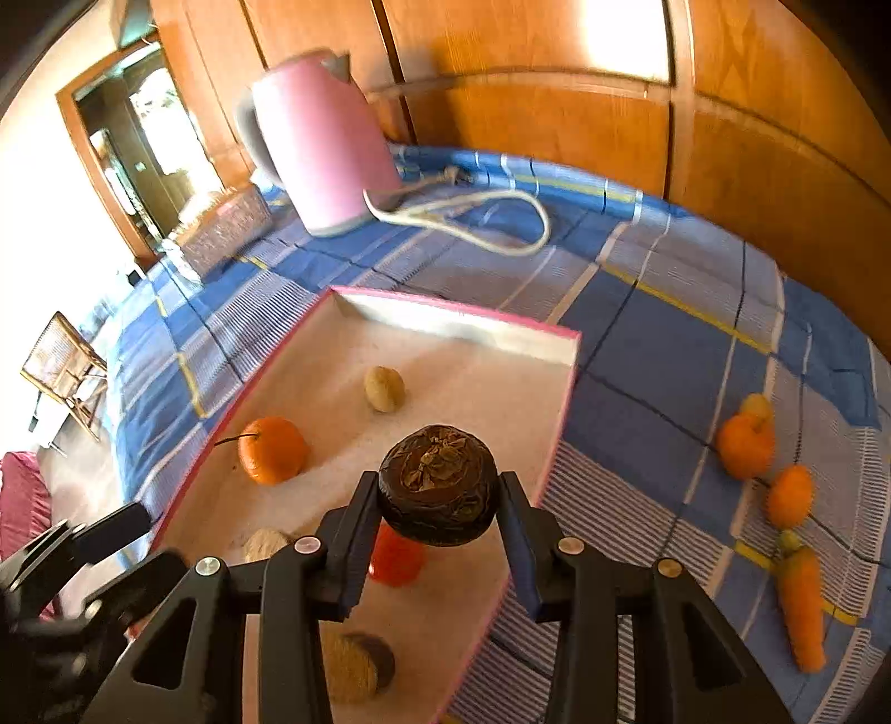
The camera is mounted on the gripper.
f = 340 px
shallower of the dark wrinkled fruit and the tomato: the dark wrinkled fruit
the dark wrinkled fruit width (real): 3.9 cm
